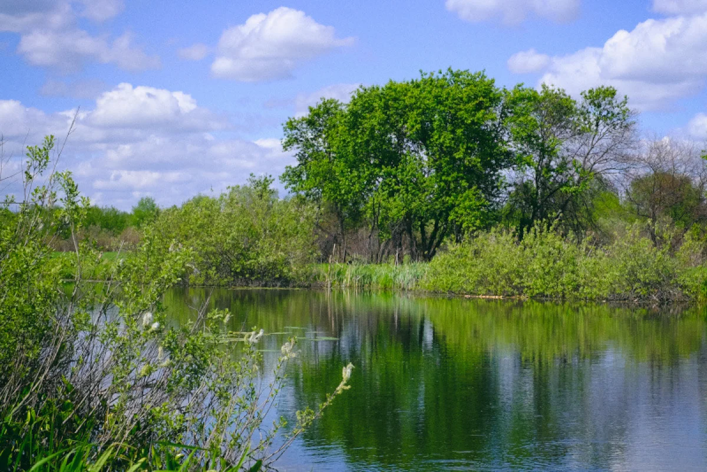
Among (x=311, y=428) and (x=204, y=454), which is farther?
(x=311, y=428)

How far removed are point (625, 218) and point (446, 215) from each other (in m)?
11.2

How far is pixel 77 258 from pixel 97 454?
70.5 inches

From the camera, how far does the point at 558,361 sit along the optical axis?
1582 centimetres

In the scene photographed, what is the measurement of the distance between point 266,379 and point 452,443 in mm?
4459

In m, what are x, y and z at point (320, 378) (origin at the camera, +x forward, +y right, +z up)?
(13.66, -0.54, -2.31)

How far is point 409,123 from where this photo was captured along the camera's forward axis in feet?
150

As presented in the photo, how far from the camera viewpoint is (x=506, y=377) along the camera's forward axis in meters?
14.1

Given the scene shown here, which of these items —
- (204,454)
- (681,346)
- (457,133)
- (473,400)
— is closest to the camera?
(204,454)

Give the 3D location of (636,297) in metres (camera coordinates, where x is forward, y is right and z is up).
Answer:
(31.25, 10.50, -2.27)

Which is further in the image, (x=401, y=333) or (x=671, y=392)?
(x=401, y=333)

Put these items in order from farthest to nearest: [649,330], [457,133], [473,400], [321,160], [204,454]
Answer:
[321,160], [457,133], [649,330], [473,400], [204,454]

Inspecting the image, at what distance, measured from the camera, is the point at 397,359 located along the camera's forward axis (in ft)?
52.9

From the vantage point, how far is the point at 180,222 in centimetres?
4381

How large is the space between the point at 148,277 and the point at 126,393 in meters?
1.38

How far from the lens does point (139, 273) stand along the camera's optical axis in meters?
7.75

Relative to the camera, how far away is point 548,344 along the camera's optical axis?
18.4 m

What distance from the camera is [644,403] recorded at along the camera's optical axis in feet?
39.1

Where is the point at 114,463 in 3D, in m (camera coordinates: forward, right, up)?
(6.54, -1.86, -1.77)

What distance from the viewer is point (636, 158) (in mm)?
47219

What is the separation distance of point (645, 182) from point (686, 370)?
35.6 metres

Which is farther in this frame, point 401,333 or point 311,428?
point 401,333

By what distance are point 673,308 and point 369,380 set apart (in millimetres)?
17809
